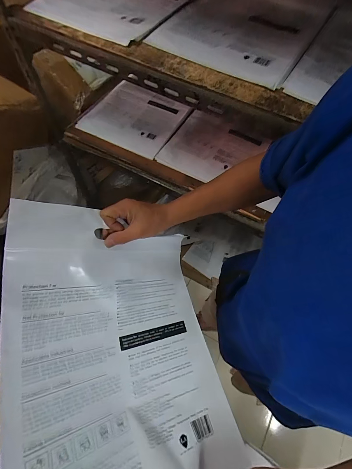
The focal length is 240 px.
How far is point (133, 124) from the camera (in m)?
0.84
